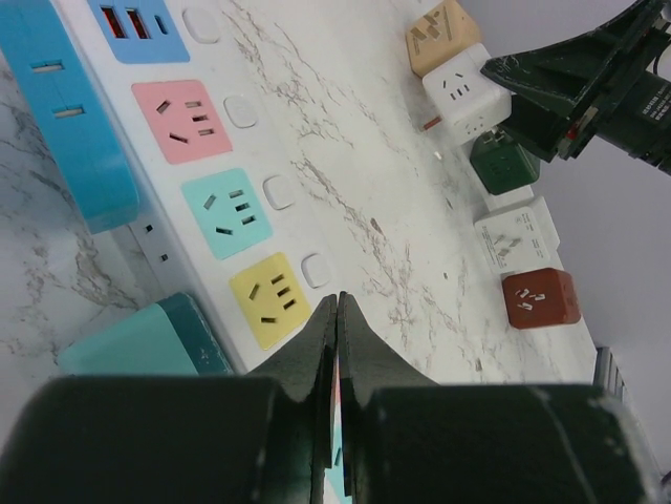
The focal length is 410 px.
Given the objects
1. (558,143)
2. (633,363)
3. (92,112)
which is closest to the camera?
(92,112)

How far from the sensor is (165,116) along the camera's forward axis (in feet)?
0.54

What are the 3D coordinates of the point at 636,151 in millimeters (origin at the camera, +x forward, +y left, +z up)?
(325, -237, 81)

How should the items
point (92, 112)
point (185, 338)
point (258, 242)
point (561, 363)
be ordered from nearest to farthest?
point (92, 112) → point (185, 338) → point (258, 242) → point (561, 363)

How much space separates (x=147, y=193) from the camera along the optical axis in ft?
0.50

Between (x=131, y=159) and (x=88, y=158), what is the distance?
1.61 inches

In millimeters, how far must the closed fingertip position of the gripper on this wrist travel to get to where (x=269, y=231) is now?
57

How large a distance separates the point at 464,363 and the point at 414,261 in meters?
0.10

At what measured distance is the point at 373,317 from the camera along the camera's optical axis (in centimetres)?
27.4

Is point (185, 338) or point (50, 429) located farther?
point (185, 338)

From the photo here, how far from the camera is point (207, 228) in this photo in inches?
6.49

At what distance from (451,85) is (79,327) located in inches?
12.61

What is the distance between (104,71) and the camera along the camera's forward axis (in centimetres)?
15.0

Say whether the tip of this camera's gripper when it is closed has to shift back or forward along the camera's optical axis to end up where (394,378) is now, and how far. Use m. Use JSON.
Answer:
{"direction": "back", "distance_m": 0.072}

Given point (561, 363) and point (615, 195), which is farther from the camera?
point (615, 195)

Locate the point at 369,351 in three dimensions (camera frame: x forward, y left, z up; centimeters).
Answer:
(9.3, -0.6, -2.2)

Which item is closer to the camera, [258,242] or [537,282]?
[258,242]

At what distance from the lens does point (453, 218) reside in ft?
1.31

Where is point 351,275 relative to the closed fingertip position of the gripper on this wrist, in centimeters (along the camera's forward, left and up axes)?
(11.9, -0.8, 0.4)

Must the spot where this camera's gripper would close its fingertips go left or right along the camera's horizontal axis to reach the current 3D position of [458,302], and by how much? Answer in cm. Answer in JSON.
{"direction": "right", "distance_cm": 10.6}

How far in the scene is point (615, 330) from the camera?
0.70m

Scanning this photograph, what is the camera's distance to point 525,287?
16.63 inches

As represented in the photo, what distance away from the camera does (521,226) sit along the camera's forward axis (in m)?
0.40

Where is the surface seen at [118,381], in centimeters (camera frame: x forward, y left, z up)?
(3.4, 1.8, -1.1)

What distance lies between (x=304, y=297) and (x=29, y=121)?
0.427ft

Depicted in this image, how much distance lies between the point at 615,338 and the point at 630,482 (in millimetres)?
828

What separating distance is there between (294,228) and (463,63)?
0.790 ft
